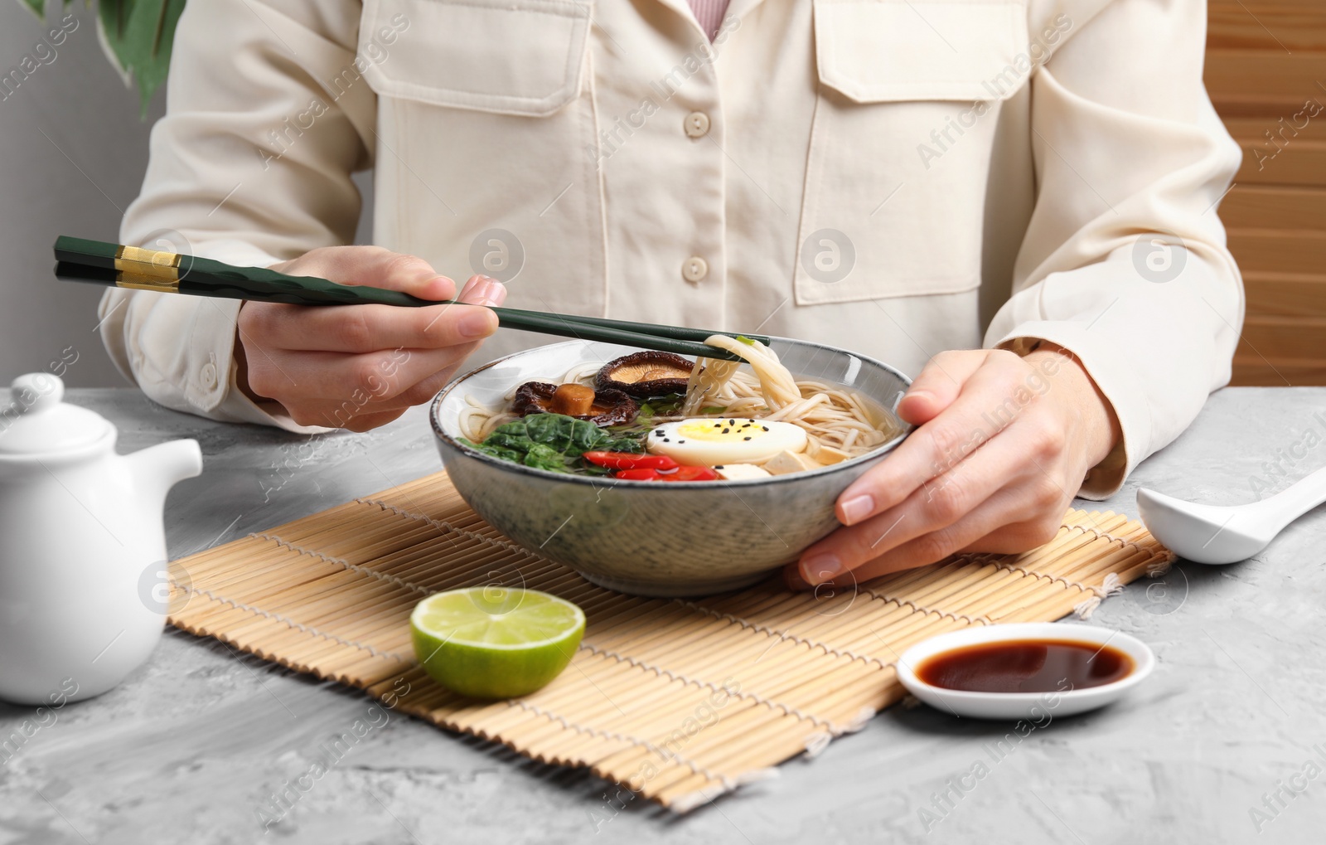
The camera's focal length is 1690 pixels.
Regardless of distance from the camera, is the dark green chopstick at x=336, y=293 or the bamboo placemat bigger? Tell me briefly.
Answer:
Looks like the bamboo placemat.
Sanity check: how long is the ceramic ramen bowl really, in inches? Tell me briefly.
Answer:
I'd put the ceramic ramen bowl at 6.0 inches.
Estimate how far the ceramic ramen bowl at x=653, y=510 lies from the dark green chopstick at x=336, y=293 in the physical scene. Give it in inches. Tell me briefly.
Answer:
About 6.5 inches apart.
